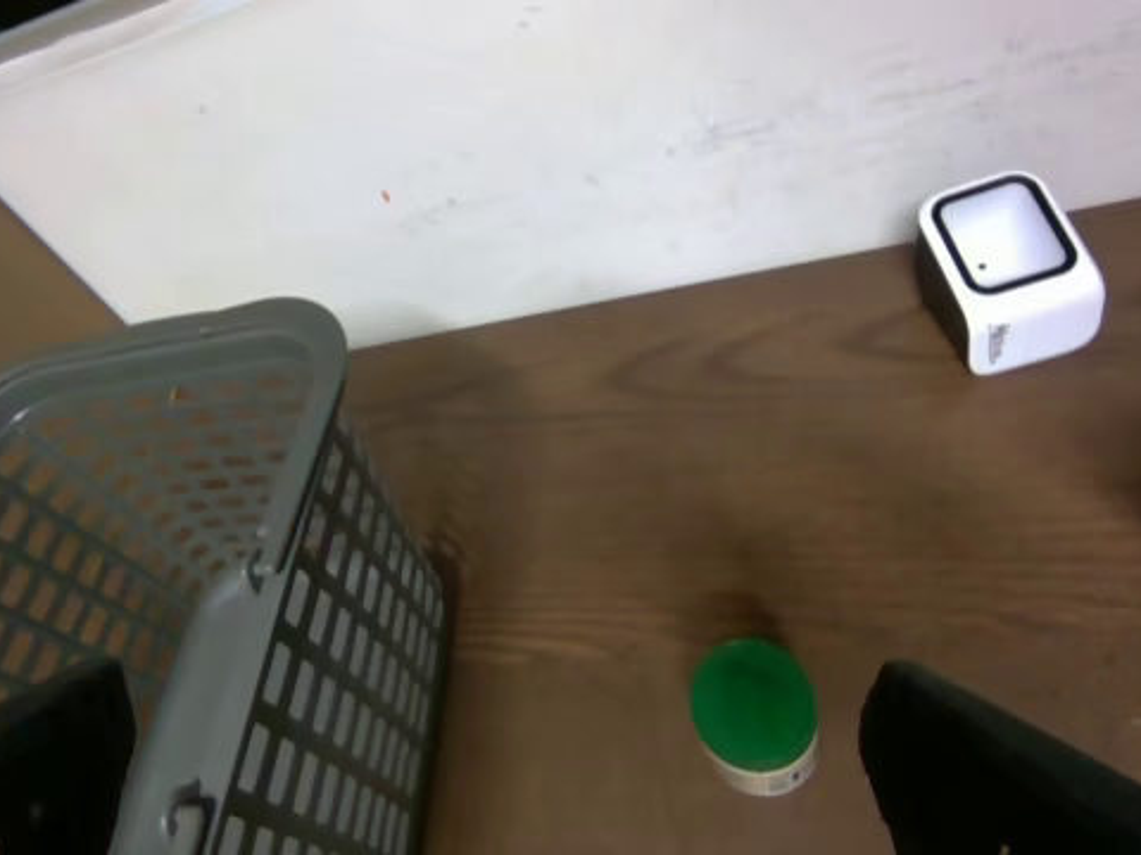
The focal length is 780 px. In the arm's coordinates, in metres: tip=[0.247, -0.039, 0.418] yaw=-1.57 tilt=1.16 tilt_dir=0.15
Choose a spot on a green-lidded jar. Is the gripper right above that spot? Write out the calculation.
Green-lidded jar: at (752, 689)
Spot straight below the gripper: below the image
Offset right in the image: about 0.036 m
Offset up in the image: about 0.118 m
Image right, in the arm's axes = (cos(yaw), sin(yaw)) = (cos(-1.57), sin(-1.57)) = (0.001, -1.000)
Image up, in the arm's axes = (-sin(yaw), cos(yaw)) = (1.000, 0.001)
Move = offset right * image right + offset up * image up = 0.036 * (0.001, -1.000) + 0.118 * (1.000, 0.001) = (0.118, -0.036) m
Target = tip + move = (0.247, -0.039) + (0.118, -0.036) = (0.365, -0.075) m
Distance to move = sqrt(0.118^2 + (-0.036)^2) = 0.123 m
Lined up (within 0.02 m)? 0.123 >= 0.02, so no
